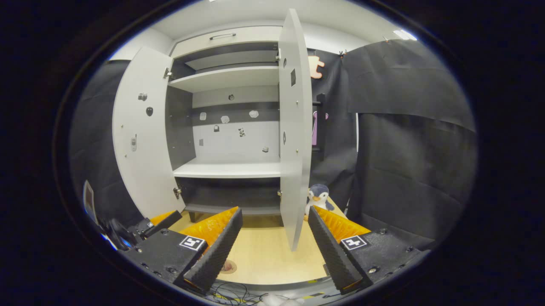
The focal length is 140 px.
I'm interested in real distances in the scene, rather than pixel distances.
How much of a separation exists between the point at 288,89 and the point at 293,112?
8.9 cm

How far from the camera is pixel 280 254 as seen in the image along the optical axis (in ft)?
1.31

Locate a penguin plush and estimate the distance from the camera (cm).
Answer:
(318,197), 58.5 cm

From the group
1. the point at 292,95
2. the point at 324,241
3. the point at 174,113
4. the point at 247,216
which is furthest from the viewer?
the point at 247,216

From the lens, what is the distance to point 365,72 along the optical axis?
24.71 inches

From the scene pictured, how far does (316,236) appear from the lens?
106 millimetres

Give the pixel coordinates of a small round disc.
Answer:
(228, 266)

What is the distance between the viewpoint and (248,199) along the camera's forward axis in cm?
67.1

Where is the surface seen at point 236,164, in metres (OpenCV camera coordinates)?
(-0.169, 0.044, 0.613)

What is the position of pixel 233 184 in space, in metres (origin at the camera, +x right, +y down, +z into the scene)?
(-0.243, 0.194, 0.798)

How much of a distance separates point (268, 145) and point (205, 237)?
65.3cm

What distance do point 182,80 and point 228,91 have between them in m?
0.28

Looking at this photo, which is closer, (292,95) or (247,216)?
(292,95)

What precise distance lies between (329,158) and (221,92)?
3.098 ft

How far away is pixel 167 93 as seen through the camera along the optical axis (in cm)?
37.0

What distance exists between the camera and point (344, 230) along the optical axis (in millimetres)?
85

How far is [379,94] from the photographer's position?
590mm

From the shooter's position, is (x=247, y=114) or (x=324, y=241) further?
(x=247, y=114)

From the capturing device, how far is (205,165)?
57.2 cm
